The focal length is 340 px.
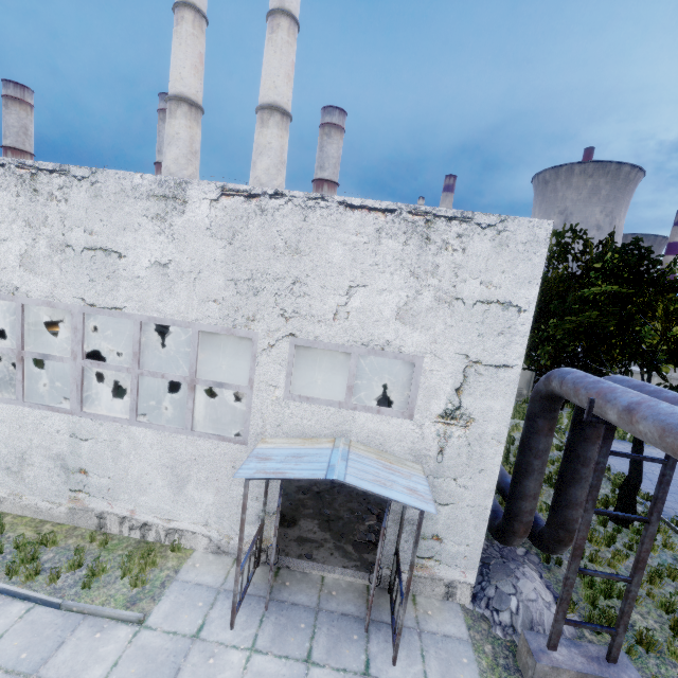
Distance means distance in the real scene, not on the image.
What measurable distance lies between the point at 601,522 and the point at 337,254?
39.3 ft

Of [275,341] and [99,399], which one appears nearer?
[275,341]

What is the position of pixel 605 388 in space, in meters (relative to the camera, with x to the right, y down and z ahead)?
(4.14, 0.77, 5.27)

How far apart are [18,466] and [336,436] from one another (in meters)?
7.51

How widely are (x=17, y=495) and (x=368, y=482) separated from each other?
335 inches

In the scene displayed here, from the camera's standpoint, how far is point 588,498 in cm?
549

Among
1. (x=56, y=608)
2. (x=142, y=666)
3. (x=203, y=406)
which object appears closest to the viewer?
(x=142, y=666)

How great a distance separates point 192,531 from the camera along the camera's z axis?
7684mm

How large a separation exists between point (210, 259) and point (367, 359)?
1070cm

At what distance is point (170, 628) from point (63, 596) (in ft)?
7.15

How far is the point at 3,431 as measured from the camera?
25.6 ft

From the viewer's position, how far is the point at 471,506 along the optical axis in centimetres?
698

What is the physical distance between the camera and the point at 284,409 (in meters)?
7.09

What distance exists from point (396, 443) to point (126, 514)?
252 inches

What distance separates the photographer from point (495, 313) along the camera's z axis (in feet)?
21.1

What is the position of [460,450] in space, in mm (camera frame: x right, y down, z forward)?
(2450, 2258, 6848)

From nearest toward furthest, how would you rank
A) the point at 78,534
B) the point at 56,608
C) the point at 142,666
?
the point at 142,666, the point at 56,608, the point at 78,534

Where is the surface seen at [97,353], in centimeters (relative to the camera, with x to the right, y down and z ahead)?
(-1399, 83, 1967)

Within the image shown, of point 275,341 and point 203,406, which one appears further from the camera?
point 203,406

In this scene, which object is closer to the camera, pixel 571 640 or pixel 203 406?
pixel 571 640

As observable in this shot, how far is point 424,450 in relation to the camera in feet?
22.7

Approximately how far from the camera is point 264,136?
24516 millimetres

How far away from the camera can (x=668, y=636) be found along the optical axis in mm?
6809
